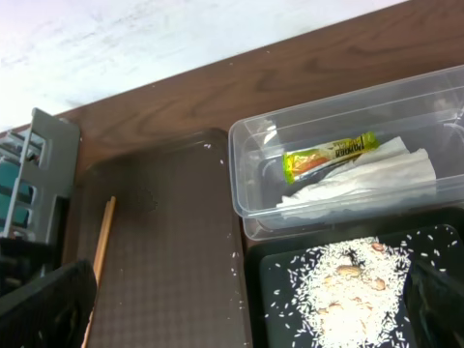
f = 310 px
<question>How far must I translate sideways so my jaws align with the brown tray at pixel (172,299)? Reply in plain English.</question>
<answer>Lining my fingers up with the brown tray at pixel (172,299) takes a sideways move of 10.4 cm to the left.</answer>
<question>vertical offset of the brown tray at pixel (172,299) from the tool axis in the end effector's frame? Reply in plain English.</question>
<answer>Relative to where the jaws point in the wrist view, the brown tray at pixel (172,299) is 27.1 cm down.</answer>
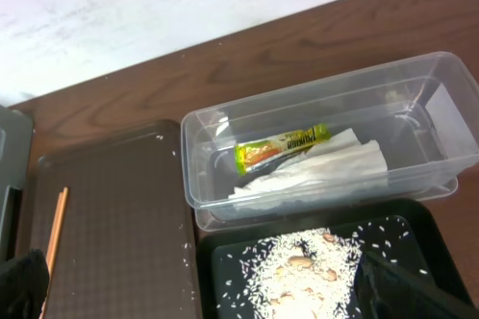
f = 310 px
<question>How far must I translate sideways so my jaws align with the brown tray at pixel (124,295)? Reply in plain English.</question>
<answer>Lining my fingers up with the brown tray at pixel (124,295) takes a sideways move of 10.3 cm to the left.</answer>
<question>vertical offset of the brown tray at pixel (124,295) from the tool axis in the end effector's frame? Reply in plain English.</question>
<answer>Relative to where the jaws point in the wrist view, the brown tray at pixel (124,295) is 27.6 cm down.</answer>
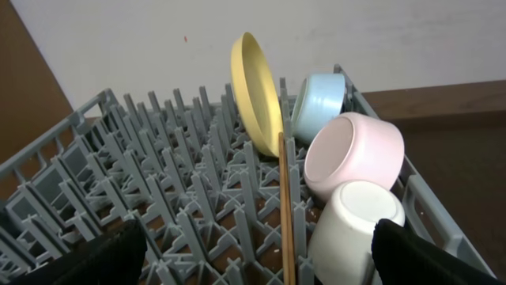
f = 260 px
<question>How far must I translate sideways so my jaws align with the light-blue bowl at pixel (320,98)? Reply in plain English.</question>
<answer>Lining my fingers up with the light-blue bowl at pixel (320,98) takes a sideways move of 8.7 cm to the right.</answer>
